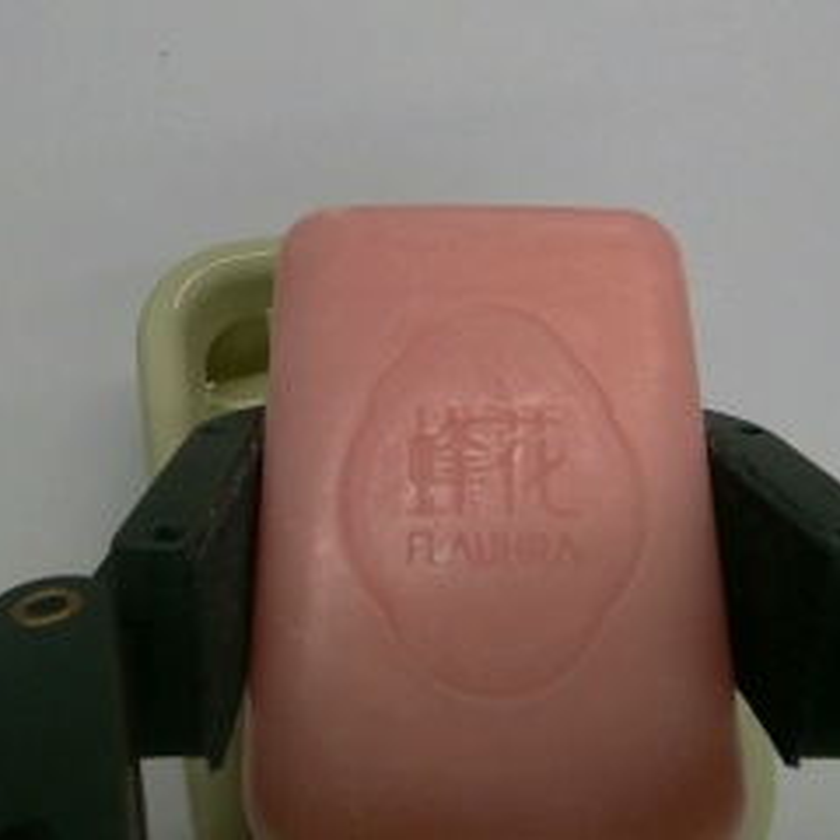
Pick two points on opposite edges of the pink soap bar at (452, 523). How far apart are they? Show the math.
Physical size ≈ 4.8 cm
Opposite edges: (264, 523), (712, 523)
Size in the image = 712 - 264 = 448 px
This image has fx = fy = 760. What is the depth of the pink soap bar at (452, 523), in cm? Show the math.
Depth = focal length * physical size / size in the image = 760 * 4.8 / 448 = 8.1 cm
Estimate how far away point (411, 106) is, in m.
0.20
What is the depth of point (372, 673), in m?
0.07
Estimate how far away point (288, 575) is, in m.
0.08
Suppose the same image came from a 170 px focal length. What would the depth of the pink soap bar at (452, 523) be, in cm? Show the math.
Depth = focal length * physical size / size in the image = 170 * 4.8 / 448 = 1.8 cm
